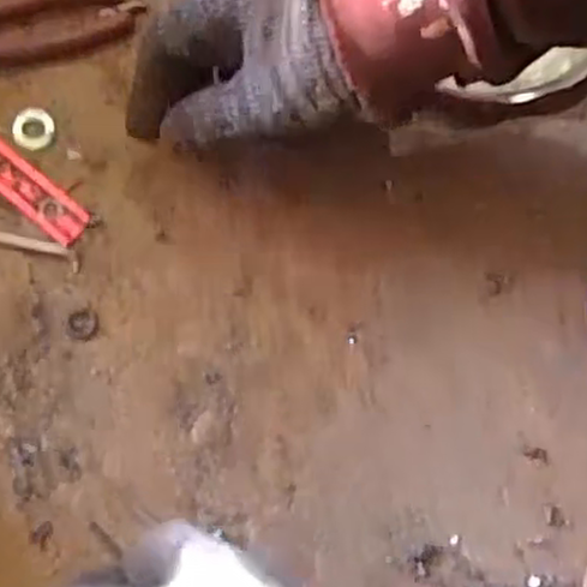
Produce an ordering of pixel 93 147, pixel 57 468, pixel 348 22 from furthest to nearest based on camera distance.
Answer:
pixel 93 147, pixel 57 468, pixel 348 22

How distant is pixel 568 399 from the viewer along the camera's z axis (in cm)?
47.5

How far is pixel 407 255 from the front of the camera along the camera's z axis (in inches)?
19.47

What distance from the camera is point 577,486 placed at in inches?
18.05

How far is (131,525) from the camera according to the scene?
0.431 m

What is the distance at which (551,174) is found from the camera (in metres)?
0.514

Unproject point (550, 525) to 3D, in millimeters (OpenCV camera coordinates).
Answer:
(130, 118, 452)

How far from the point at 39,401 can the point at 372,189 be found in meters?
0.217

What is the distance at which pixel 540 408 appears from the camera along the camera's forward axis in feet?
1.557

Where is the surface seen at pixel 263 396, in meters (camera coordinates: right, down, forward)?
(-0.016, 0.055, 0.461)

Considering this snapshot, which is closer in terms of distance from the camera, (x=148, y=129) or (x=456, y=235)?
(x=148, y=129)

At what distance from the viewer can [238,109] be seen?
41.2cm

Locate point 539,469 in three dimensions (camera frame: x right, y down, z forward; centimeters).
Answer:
(12.7, 9.2, 46.2)

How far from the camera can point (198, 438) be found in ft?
1.474

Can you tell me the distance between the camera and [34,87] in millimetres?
487

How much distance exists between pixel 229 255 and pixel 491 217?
0.491 ft

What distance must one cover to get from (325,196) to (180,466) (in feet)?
0.555

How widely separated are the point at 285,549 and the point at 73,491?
0.111 m

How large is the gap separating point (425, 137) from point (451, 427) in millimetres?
166

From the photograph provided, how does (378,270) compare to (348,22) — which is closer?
(348,22)

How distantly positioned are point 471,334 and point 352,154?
120 mm

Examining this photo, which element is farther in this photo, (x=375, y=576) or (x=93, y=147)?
(x=93, y=147)

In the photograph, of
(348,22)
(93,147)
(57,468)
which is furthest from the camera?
(93,147)
